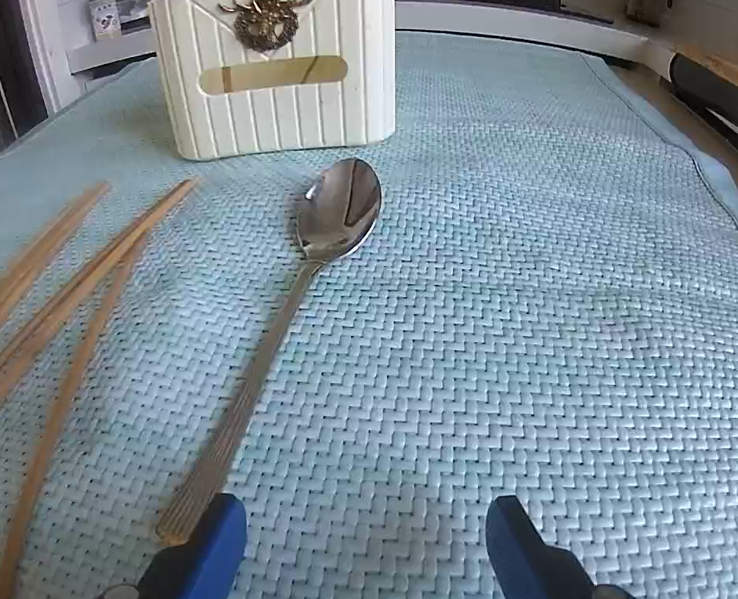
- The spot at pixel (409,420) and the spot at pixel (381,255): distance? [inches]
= 3.7
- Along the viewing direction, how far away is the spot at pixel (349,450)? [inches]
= 5.8
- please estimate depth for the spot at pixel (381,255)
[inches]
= 9.0
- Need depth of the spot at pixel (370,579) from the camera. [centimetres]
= 11.5
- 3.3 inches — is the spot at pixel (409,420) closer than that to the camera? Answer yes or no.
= no
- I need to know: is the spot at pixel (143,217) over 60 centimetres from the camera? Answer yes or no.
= no
